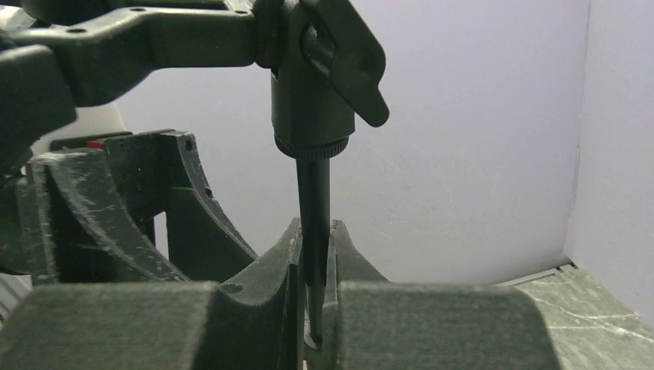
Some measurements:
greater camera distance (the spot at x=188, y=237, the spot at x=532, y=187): The spot at x=532, y=187.
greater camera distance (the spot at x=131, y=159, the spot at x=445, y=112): The spot at x=445, y=112.
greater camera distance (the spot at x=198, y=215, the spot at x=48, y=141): The spot at x=198, y=215.
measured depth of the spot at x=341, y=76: 85 mm.
